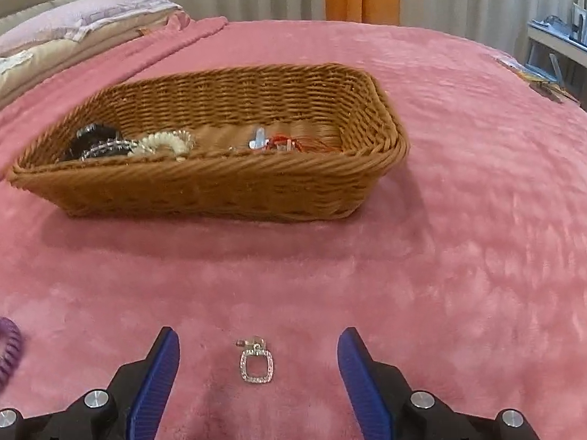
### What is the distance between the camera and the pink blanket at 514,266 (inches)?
6.4 in

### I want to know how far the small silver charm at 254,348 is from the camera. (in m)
0.148 m

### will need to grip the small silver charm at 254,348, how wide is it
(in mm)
15 mm

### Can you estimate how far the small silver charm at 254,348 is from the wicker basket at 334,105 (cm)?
23.6 cm

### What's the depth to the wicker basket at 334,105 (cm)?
27.9 cm

